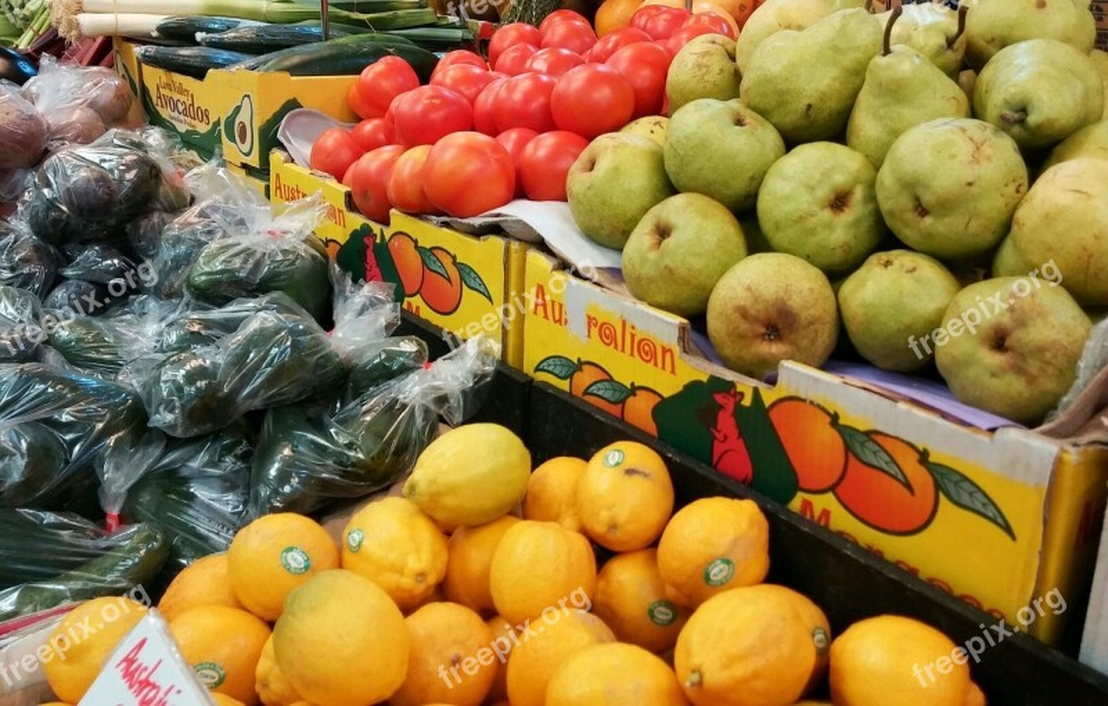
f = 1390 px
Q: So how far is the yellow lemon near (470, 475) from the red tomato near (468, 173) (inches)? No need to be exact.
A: ~12 in.
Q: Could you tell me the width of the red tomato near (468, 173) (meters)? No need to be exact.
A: ~0.07 m.
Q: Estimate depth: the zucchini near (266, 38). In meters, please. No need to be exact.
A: ~1.78 m.
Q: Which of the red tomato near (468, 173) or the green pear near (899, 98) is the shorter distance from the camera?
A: The green pear.
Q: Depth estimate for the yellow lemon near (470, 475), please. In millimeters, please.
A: ~894 mm.
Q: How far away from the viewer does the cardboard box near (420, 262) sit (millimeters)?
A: ~1193 mm.
